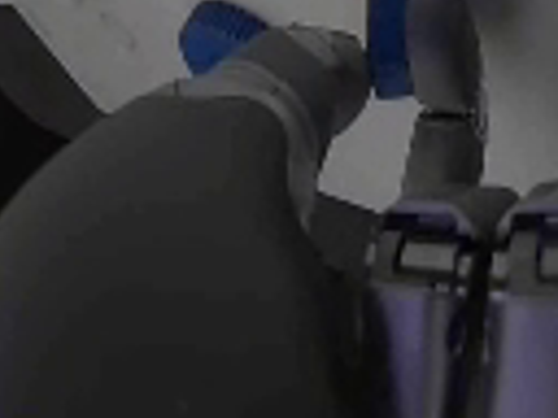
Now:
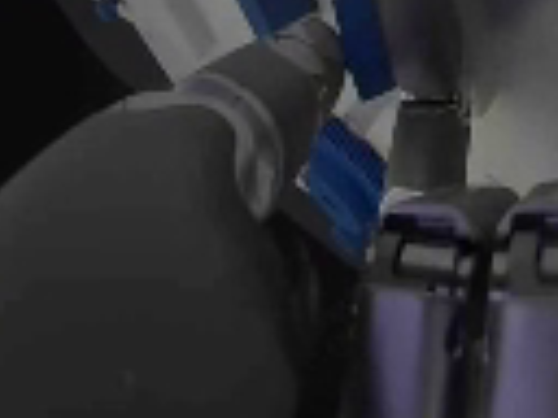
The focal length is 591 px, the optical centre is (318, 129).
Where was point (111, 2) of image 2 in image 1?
out of view
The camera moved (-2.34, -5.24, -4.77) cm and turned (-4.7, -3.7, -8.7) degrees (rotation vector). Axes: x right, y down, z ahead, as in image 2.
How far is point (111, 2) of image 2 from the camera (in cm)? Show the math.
Same point in image 1: out of view, so can't triangulate
Depth ≈ 33.7 cm
